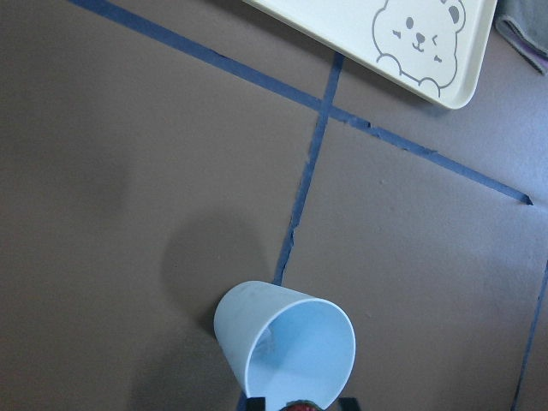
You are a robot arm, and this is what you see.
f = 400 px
In terms of depth, which comes first from the camera: the point at <291, 384> or the point at <492, 121>?
point at <291, 384>

How far is the point at <333, 275> from where the picture was taken? Give it in m.
0.347

Tell me the distance between the camera and the point at <156, 328>. Give it in m.
0.276

Where along the depth axis is the point at <540, 32>, counting from the camera? Give it in m.
0.440

The point at <441, 134>: more than 0.9 meters from the lens or not? True or false?
False

